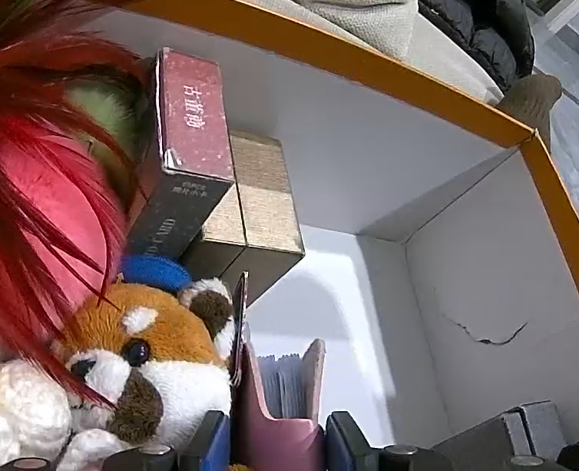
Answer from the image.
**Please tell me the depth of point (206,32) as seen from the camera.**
About 19 centimeters.

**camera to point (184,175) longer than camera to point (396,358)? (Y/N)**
N.

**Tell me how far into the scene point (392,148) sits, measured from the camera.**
About 27 centimeters.

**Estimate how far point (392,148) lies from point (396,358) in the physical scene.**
About 11 centimeters.

